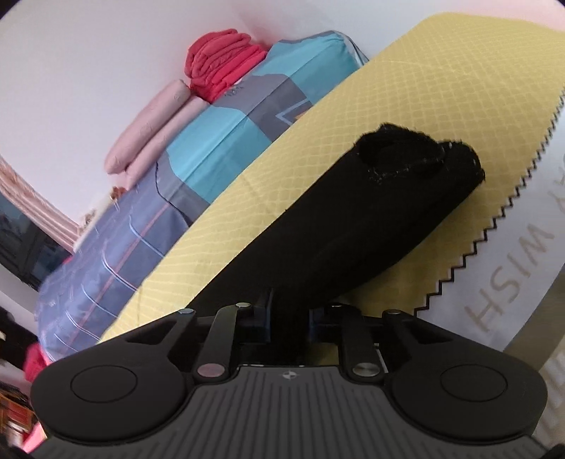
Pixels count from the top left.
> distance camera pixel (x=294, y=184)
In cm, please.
21.0 centimetres
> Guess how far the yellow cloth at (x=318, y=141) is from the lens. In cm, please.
22.8 centimetres
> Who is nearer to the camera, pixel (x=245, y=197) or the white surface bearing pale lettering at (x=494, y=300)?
The white surface bearing pale lettering at (x=494, y=300)
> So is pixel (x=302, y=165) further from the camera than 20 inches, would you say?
No
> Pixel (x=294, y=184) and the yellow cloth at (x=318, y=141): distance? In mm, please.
51 millimetres
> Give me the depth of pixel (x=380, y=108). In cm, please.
20.3 centimetres
